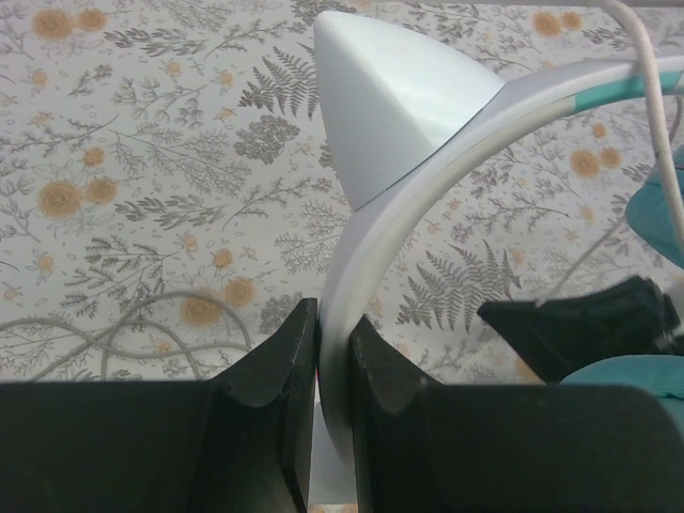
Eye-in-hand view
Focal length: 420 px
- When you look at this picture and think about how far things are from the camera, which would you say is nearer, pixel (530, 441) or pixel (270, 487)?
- pixel (530, 441)
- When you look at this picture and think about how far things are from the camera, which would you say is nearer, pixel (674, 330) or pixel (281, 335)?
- pixel (281, 335)
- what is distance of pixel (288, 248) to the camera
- 0.45 m
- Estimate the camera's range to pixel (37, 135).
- 0.43 m
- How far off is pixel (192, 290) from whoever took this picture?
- 0.43 m
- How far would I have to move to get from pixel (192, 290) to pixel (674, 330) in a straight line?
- 0.40 m
